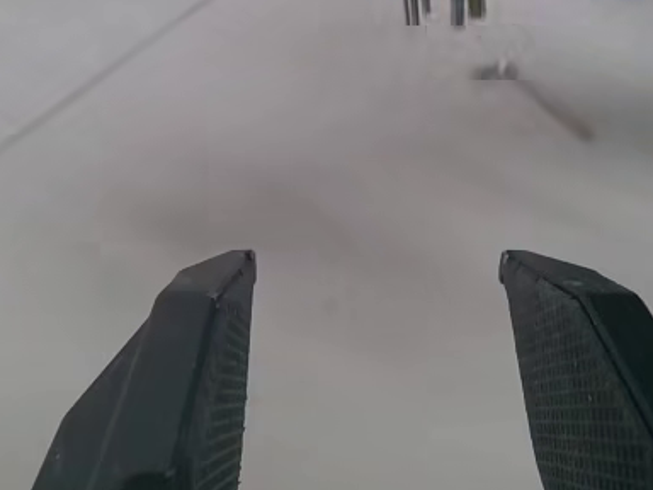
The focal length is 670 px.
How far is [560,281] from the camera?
81 millimetres

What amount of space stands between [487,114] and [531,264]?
24.7 centimetres

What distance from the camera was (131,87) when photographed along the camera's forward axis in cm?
30.0

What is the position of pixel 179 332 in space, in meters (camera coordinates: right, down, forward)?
(-0.016, 0.009, 0.072)

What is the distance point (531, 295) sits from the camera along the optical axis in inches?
3.52

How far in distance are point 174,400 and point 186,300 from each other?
0.048ft

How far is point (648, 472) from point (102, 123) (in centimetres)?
26.2

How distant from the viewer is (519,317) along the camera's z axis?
0.315 ft

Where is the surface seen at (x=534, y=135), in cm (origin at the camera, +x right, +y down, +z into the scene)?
(9.9, -5.2, 31.8)

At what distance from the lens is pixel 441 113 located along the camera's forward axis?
319 millimetres

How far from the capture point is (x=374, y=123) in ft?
1.006

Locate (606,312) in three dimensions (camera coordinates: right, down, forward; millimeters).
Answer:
(30, 7, 73)

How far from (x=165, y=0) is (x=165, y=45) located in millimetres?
42

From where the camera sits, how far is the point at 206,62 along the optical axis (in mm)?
321

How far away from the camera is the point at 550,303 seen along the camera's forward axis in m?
0.083

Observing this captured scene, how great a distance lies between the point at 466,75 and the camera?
0.343m
